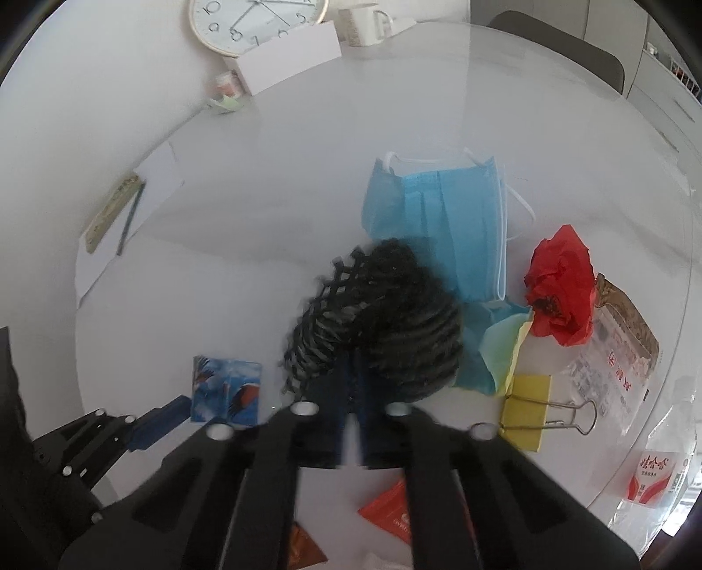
Q1. Identify whichever of the spot at (169, 162) and the yellow binder clip lies farther from the camera.
A1. Looks like the spot at (169, 162).

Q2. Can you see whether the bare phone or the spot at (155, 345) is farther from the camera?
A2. I can't find the bare phone in this picture.

